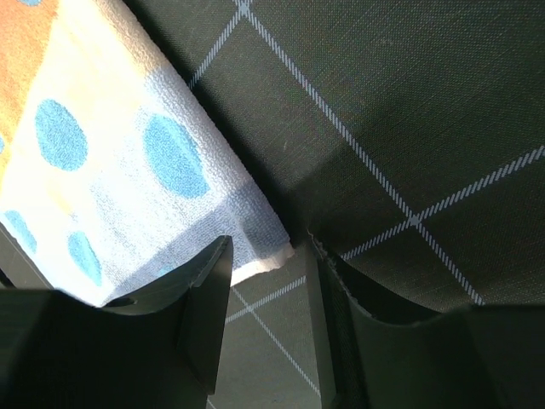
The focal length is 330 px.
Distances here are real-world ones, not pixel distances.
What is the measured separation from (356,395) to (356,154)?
3.35 inches

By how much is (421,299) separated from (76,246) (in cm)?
23.3

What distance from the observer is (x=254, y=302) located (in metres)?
0.188

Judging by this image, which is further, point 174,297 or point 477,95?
point 477,95

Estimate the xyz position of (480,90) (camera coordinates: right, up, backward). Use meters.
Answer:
(0.064, 0.035, -0.102)

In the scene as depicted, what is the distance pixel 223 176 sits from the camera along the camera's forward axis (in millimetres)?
150

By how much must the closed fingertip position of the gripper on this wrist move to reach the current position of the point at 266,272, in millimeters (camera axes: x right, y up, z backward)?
(-1, -18, -26)

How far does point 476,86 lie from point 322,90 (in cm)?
5.1

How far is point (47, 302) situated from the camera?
34 mm

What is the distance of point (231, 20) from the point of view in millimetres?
131

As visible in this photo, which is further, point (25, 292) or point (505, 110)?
point (505, 110)

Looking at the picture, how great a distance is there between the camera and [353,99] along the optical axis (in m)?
0.121

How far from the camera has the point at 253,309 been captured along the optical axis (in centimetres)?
19.1

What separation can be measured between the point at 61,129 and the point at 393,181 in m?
0.190

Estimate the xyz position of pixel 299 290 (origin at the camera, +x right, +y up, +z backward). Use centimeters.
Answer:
(1.3, -4.4, -16.9)

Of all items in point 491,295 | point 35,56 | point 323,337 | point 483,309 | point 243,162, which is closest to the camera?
point 483,309

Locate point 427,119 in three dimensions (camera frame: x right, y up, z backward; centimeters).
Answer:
(5.2, 2.9, -11.2)

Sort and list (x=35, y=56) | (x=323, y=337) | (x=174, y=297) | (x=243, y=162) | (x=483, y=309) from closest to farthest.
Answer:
(x=483, y=309), (x=174, y=297), (x=323, y=337), (x=243, y=162), (x=35, y=56)

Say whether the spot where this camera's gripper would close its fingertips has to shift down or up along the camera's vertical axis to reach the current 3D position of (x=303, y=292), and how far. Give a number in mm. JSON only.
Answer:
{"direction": "down", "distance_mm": 27}

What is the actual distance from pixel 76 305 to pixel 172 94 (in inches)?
5.04

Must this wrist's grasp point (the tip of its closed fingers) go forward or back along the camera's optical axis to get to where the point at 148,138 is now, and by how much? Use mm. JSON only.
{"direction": "forward", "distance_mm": 19}

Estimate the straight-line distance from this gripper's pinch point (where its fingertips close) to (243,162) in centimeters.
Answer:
3.9

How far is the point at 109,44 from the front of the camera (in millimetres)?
154

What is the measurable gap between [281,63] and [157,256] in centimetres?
13.8

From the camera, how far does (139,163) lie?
0.590ft

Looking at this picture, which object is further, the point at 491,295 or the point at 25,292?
the point at 491,295

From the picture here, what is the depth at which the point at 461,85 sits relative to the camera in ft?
0.342
